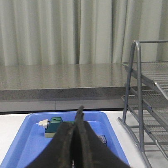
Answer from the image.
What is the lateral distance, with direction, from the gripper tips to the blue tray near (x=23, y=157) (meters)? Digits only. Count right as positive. -0.11
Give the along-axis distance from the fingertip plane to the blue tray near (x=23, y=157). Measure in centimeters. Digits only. 30
